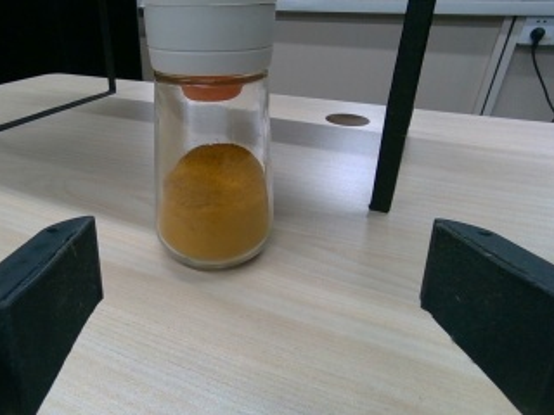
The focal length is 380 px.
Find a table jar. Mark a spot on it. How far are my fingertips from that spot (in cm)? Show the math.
Where the fingertips would meet: at (254, 229), depth ≈ 11.2 cm
Table jar: at (213, 130), depth ≈ 19.7 cm
Forward = object depth - fingertip depth = 19.7 - 11.2 = 8.5 cm
Right of the fingertips ≈ -1.5 cm
Down from the fingertips ≈ -4.7 cm
Total distance = √(forward² + right² + down²) = √(8.5² + (-1.5)² + (-4.7)²) = 9.8 cm
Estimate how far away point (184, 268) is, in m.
0.236
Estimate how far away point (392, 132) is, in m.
0.256
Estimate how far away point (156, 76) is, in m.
0.196
